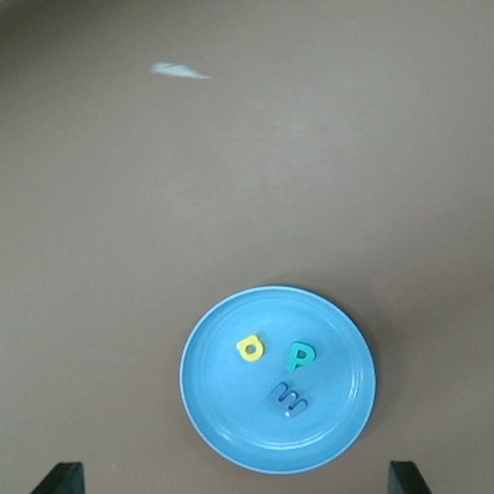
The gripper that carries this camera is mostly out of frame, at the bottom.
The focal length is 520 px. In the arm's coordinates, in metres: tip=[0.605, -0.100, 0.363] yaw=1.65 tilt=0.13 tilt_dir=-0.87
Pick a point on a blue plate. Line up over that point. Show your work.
Blue plate: at (280, 404)
Going straight down, the gripper lands at: (297, 280)
Error right in the image ≈ -0.019 m
Error up in the image ≈ -0.127 m
Image right, in the arm's axes = (cos(yaw), sin(yaw)) = (cos(1.65), sin(1.65)) = (-0.079, 0.997)
Image up, in the arm's axes = (-sin(yaw), cos(yaw)) = (-0.997, -0.079)
Move = error right · image right + error up · image up = -0.019 · (-0.079, 0.997) + (-0.127) · (-0.997, -0.079) = (0.128, -0.009) m
New position = tip + move = (0.605, -0.100) + (0.128, -0.009) = (0.733, -0.109) m
Distance to move = √(0.128² + (-0.009)²) = 0.128 m
Lined up before the move (within 0.02 m)? 0.128 ≥ 0.02, so no
